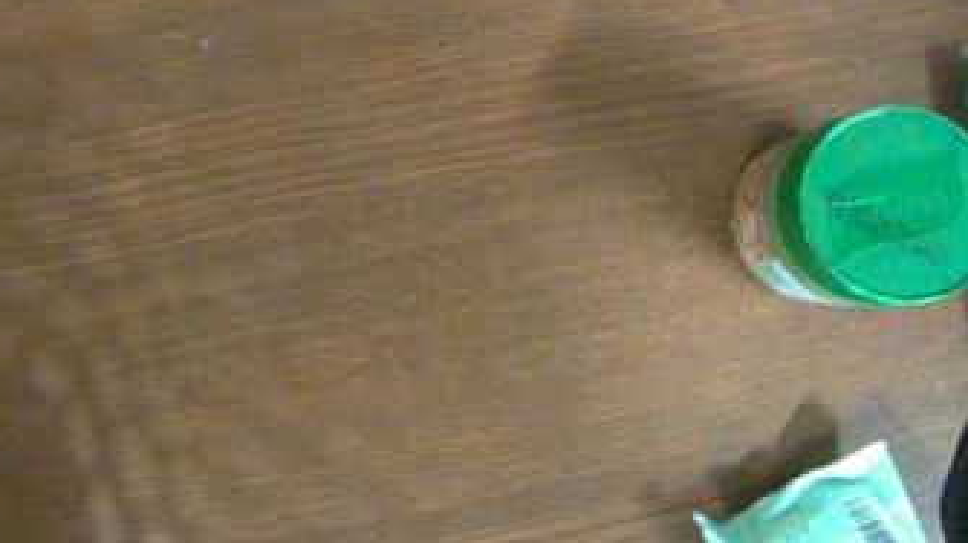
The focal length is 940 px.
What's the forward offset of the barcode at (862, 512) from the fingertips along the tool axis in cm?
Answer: approx. 18.4 centimeters
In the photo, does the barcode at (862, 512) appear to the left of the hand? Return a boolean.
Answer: false
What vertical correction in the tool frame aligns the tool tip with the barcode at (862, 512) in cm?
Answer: 19.7 centimeters down
